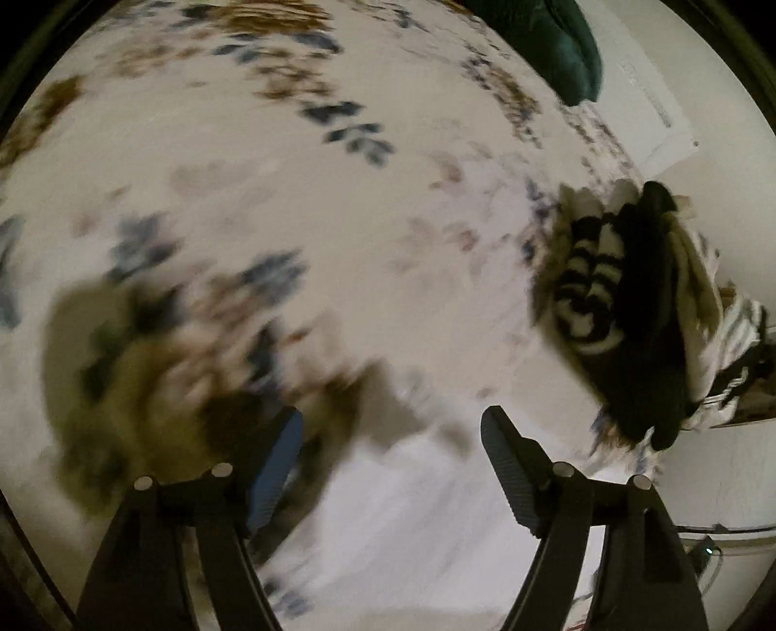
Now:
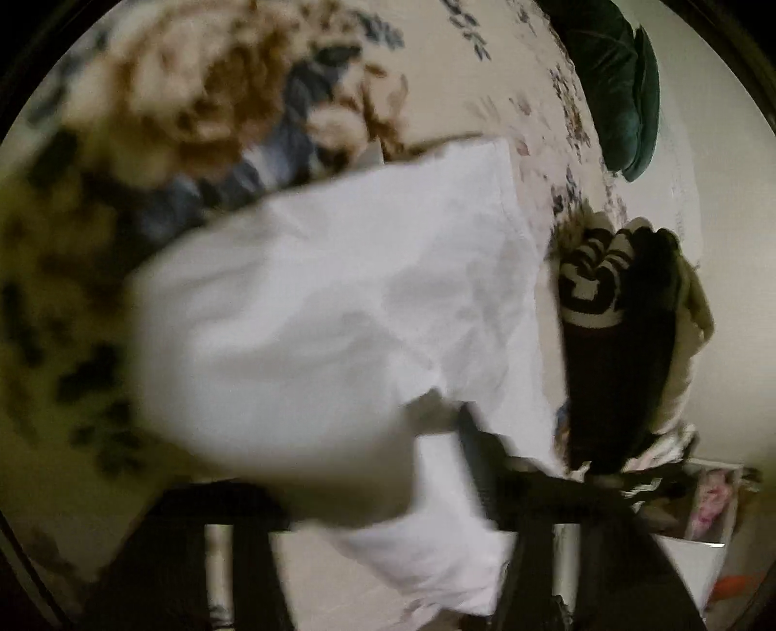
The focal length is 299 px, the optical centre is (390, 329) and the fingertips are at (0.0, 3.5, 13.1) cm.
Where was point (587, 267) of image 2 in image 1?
[581, 293]
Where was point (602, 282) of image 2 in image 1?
[596, 312]
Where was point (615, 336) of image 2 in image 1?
[623, 353]
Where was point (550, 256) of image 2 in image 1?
[537, 315]
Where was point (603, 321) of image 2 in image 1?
[608, 342]
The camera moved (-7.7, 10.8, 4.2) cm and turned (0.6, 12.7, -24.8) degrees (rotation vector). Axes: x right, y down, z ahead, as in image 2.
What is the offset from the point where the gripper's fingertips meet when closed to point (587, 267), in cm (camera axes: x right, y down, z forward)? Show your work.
Same point in image 1: (581, 293)
Lens distortion: too large to triangulate
Estimated depth ≈ 26.2 cm
Right of the camera ≈ 21.0 cm
Down from the camera ≈ -6.5 cm
Offset = (right, down, depth) − fingertips = (21.0, -6.5, 26.2) − (0.0, 3.5, 13.1) = (21.0, -10.0, 13.1) cm
Would the fingertips close on that exact spot? no
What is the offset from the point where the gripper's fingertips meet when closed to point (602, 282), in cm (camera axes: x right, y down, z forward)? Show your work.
Same point in image 1: (596, 312)
Lens distortion: too large to triangulate
Estimated depth ≈ 23.9 cm
Right of the camera ≈ 21.1 cm
Down from the camera ≈ -4.7 cm
Offset = (right, down, depth) − fingertips = (21.1, -4.7, 23.9) − (0.0, 3.5, 13.1) = (21.1, -8.2, 10.8) cm
Would the fingertips close on that exact spot? no
